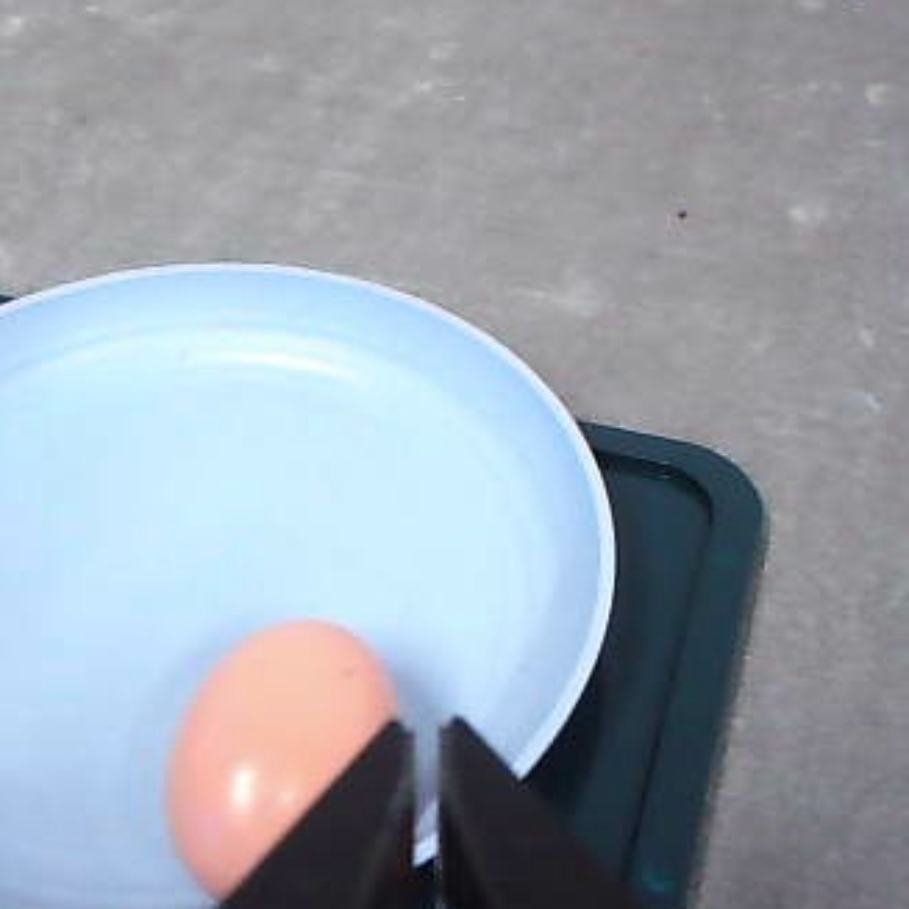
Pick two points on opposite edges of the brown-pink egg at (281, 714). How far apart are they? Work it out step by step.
True size: about 5.1 cm
Opposite edges: (173, 833), (355, 635)
Size in the image = sqrt((355 - 173)^2 + (833 - 635)^2) = 269 px
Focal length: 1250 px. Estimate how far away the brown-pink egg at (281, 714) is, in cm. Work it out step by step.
Depth = focal length * true size / size in the image = 1250 * 5.1 / 269 = 23.7 cm
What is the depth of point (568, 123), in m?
0.465
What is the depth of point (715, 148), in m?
0.450
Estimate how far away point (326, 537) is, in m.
0.318
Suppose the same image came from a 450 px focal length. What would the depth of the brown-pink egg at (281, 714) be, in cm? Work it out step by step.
Depth = focal length * true size / size in the image = 450 * 5.1 / 269 = 8.5 cm
